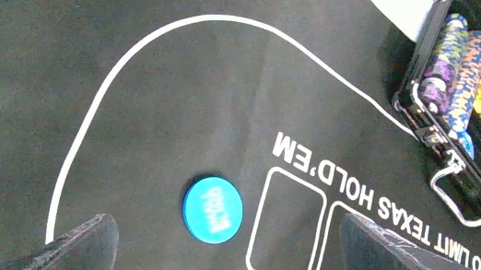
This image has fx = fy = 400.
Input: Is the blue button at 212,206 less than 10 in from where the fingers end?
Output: yes
